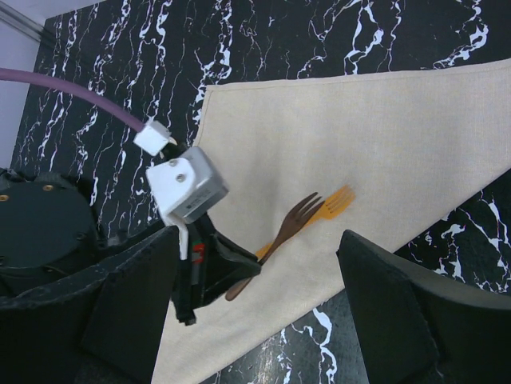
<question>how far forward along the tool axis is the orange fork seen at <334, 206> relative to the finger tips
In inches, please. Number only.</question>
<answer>5.6</answer>
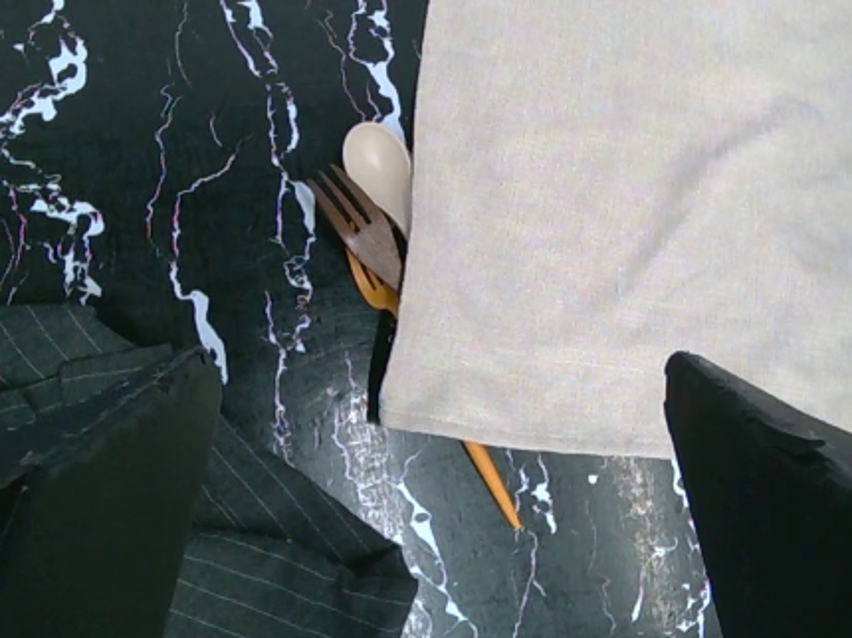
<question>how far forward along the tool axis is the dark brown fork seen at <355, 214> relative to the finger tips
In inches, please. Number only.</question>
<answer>7.2</answer>
